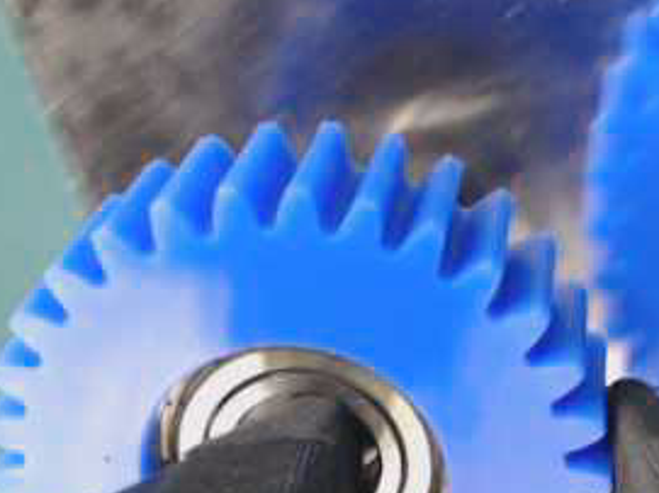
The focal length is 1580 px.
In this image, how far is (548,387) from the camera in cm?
14.4

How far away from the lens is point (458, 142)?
0.207 m

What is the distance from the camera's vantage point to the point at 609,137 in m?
0.167

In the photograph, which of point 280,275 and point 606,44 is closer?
point 280,275

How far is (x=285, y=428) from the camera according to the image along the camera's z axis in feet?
0.439

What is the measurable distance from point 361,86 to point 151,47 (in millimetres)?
27

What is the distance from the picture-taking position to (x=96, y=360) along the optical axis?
15.1 cm

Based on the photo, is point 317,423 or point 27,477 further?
point 27,477

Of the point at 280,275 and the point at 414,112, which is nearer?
the point at 280,275

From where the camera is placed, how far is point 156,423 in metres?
0.154

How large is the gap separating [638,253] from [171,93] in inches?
2.83

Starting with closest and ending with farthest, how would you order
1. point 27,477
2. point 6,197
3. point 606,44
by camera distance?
point 27,477, point 606,44, point 6,197

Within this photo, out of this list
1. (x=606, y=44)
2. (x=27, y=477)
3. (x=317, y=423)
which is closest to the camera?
(x=317, y=423)

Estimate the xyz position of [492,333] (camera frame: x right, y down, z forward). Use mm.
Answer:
(15, 8, 144)

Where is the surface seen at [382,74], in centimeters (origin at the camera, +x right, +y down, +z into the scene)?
(0.7, -2.2, 20.6)

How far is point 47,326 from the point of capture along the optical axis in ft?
0.495

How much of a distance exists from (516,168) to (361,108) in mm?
22

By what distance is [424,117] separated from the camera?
20.7 centimetres

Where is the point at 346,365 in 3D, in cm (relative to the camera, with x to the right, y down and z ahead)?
(0.2, 1.1, 15.1)

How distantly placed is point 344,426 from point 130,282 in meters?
0.024

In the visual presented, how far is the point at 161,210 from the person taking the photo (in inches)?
5.68
